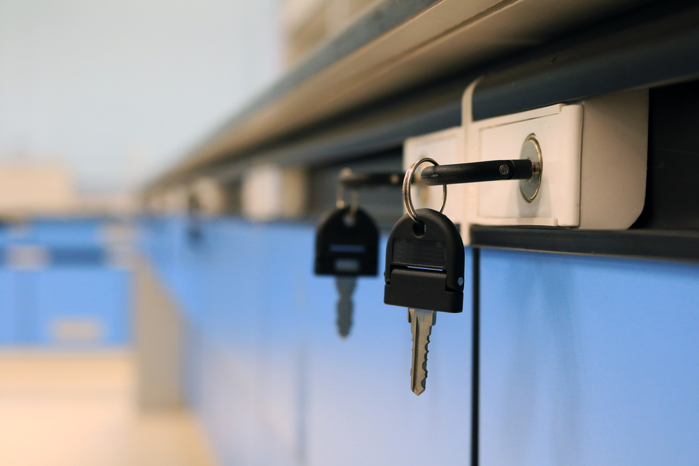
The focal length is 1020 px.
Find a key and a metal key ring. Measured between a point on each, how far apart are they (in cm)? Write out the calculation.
Key: at (424, 279), depth ≈ 31.5 cm
Metal key ring: at (407, 188), depth ≈ 32.0 cm
Gap across the image ≈ 2.9 cm
Depth gap = 32.0 − 31.5 = 0.5 cm
Straight-line distance = √(gap across the image² + depth gap²) = √(2.9² + 0.5²) = 2.9 cm
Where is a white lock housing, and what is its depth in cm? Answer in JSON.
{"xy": [569, 164], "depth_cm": 29.7}
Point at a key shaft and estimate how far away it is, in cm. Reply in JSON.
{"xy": [420, 346], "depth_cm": 32.9}
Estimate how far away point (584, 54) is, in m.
0.292
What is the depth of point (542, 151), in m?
0.309
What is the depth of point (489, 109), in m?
0.335
